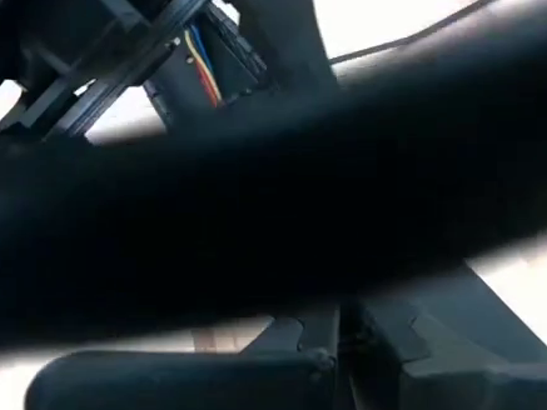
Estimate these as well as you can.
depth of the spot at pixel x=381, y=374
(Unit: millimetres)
66 mm from the camera.

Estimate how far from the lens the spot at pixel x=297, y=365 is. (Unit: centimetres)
Looks like 3.4 cm.

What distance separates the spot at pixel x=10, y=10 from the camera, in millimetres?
Roughly 99 mm from the viewpoint.

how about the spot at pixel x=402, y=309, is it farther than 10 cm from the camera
no

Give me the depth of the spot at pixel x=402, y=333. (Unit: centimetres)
Estimated at 6.4 cm.

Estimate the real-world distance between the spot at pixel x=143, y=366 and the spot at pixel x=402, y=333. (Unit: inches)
Approximately 1.7 in.

